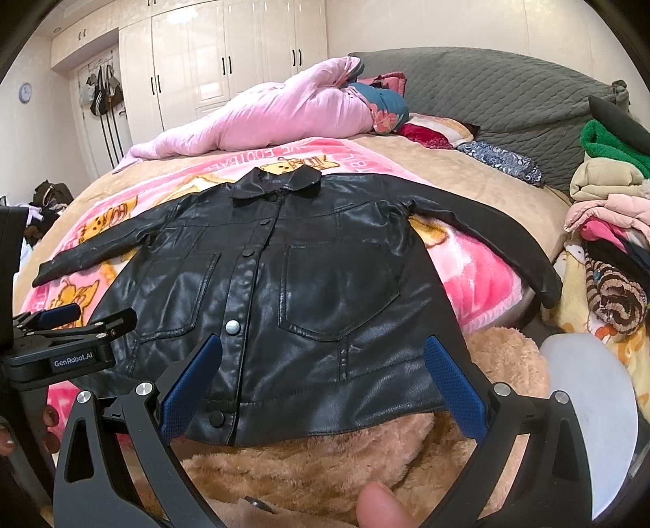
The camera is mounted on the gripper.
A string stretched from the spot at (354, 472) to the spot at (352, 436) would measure 3.2 centimeters.
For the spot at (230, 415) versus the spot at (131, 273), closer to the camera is the spot at (230, 415).
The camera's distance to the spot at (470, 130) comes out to 94.7 centimeters.
